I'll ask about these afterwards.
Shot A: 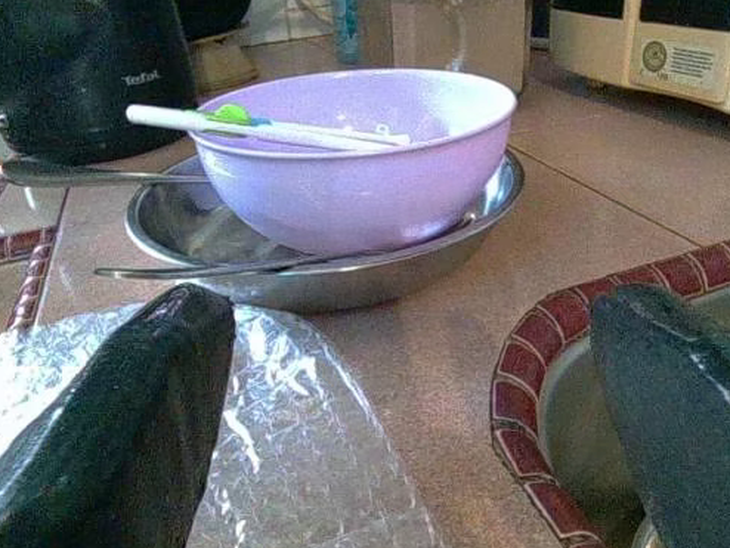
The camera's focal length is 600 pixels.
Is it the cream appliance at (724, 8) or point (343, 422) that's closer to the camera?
point (343, 422)

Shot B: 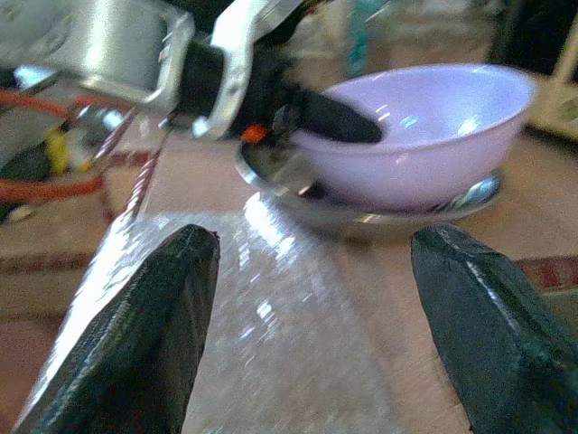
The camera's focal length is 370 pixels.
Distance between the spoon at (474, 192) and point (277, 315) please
roughly 14.5 cm

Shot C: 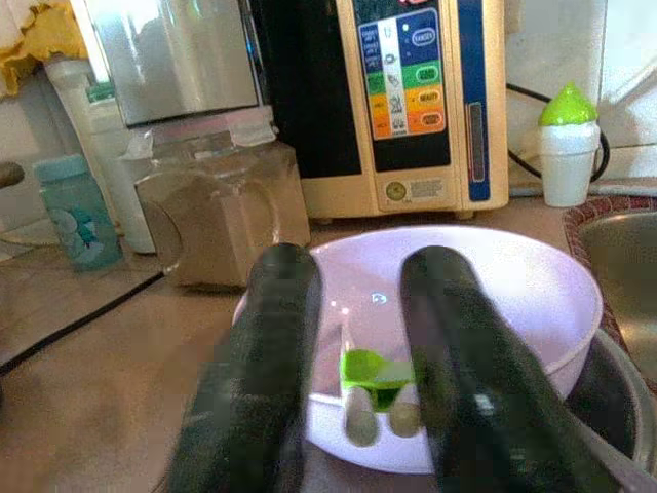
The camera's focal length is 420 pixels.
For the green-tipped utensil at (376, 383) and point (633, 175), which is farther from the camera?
point (633, 175)

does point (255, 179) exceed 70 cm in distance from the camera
nope

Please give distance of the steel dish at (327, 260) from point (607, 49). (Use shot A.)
roughly 31.1 cm

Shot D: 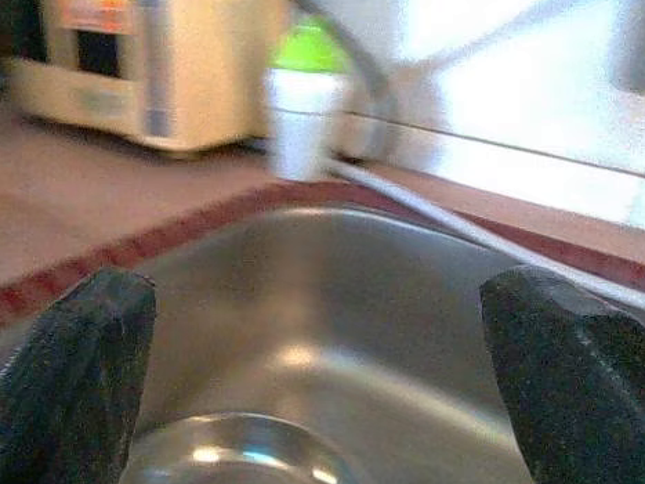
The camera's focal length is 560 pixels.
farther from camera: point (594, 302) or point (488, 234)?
point (488, 234)

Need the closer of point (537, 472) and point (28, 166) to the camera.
point (537, 472)

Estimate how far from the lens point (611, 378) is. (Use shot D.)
roughly 6.9 cm

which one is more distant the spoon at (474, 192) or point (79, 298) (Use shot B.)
the spoon at (474, 192)

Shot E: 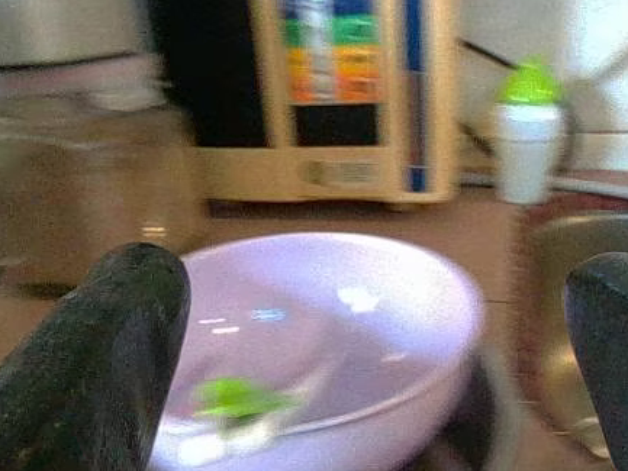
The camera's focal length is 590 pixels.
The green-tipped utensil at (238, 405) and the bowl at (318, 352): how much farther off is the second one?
roughly 8.2 cm

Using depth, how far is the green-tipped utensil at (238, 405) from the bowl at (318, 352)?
roughly 8.5 cm

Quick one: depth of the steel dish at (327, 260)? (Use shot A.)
roughly 21.3 cm

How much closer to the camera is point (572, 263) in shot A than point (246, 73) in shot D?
17.6 cm

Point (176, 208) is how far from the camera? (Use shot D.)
roughly 35.4 cm

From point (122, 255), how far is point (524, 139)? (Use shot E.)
roughly 40.9 cm

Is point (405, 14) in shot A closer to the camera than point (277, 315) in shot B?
nope

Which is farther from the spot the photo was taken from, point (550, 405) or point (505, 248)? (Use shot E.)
point (505, 248)

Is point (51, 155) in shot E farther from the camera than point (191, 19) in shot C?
yep

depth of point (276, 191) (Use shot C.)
roughly 34.5 cm

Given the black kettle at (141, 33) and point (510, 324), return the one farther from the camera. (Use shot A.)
the black kettle at (141, 33)

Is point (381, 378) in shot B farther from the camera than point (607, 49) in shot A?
nope

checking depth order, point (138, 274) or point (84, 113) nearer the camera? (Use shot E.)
point (138, 274)

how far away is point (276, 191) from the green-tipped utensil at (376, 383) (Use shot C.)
roughly 25.2 cm

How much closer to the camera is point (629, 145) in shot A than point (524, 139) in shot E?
8.3 cm

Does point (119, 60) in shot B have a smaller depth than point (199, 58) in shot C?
yep

